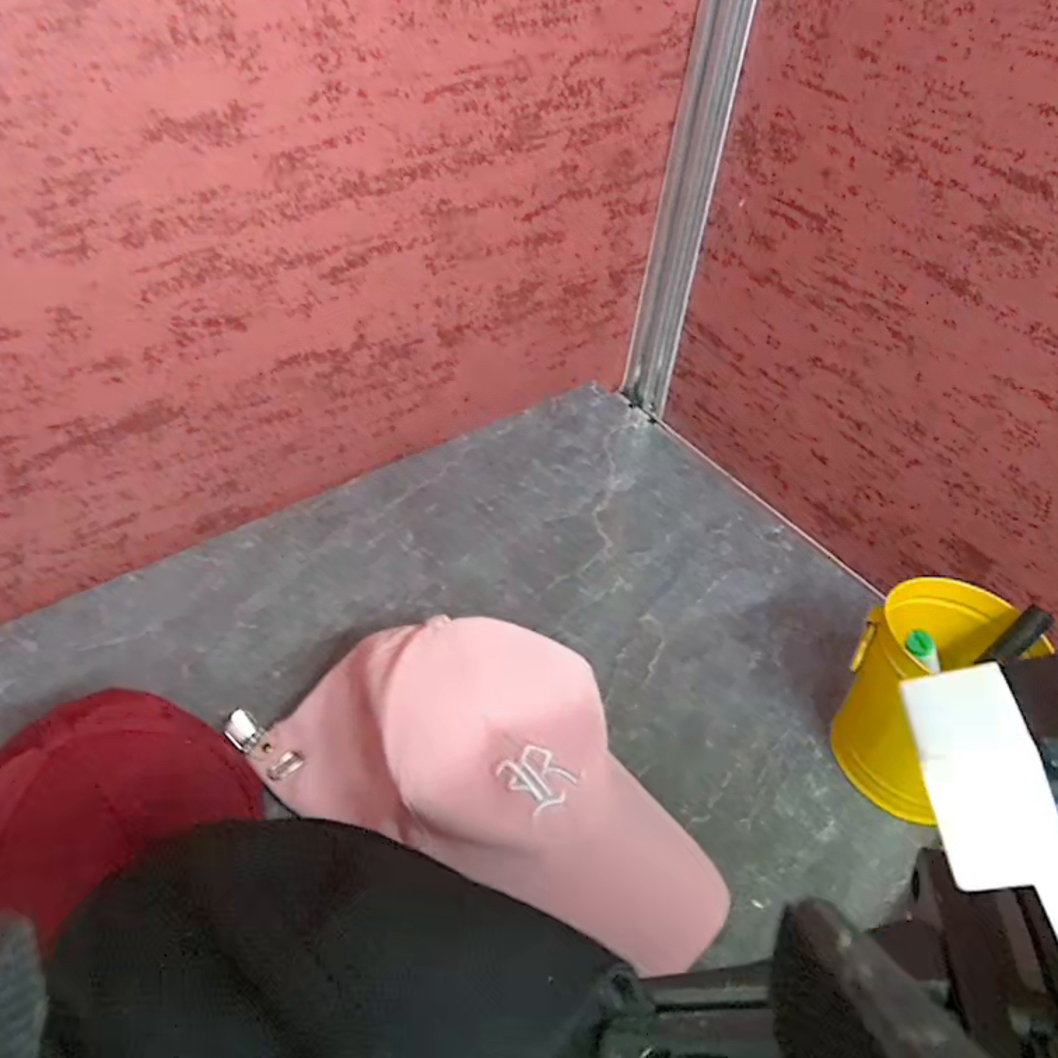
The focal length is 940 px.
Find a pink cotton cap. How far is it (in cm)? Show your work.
Position in the image: (447, 735)
Opposite edges: (323, 678), (709, 858)
Span in pixels = sqrt((709 - 323)^2 + (858 - 678)^2) = 426 px
Actual span: about 25.6 cm
Depth = focal length * actual span / span in pixels = 940 * 25.6 / 426 = 56.5 cm
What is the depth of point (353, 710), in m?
0.595
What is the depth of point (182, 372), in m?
0.679
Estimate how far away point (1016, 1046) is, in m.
0.204
